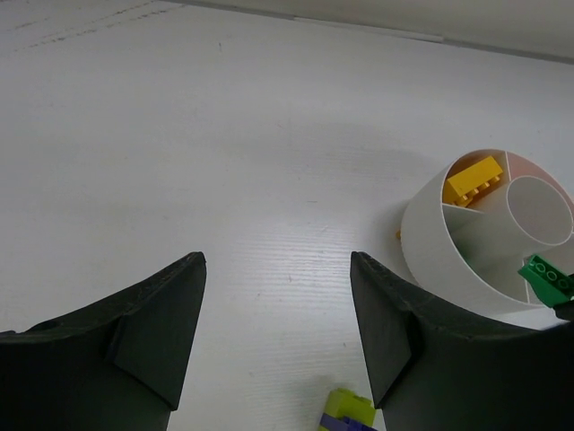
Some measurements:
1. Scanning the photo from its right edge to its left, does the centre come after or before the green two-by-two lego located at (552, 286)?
After
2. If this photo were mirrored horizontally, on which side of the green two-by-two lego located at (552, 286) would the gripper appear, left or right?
Right
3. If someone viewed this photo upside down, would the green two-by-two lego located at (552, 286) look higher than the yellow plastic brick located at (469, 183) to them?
Yes
